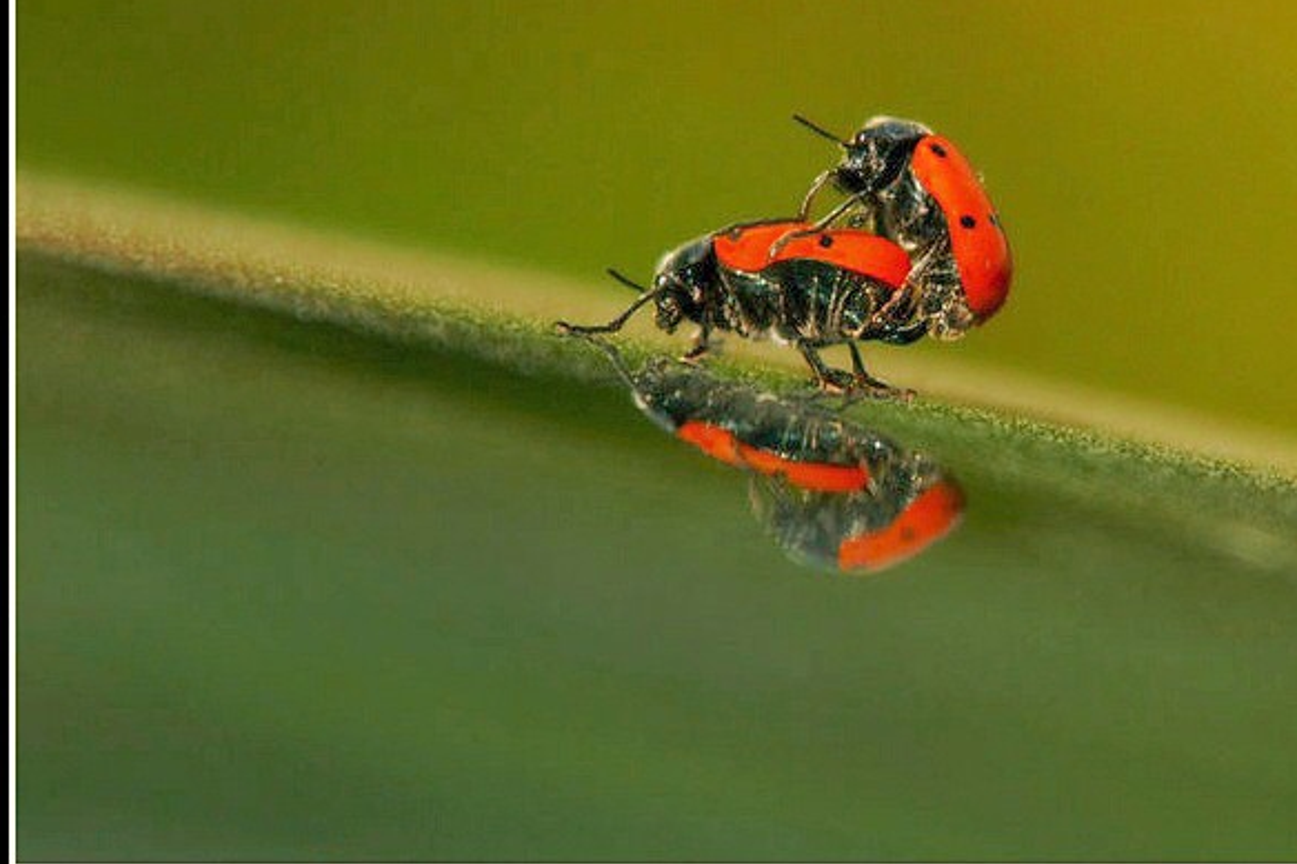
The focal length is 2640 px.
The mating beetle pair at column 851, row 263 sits 82 mm from the camera.
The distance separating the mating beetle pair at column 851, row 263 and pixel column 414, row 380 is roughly 36 mm.
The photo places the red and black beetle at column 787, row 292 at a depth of 81 mm.
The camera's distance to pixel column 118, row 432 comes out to 44 mm.
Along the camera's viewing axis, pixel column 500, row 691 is 42 mm out.
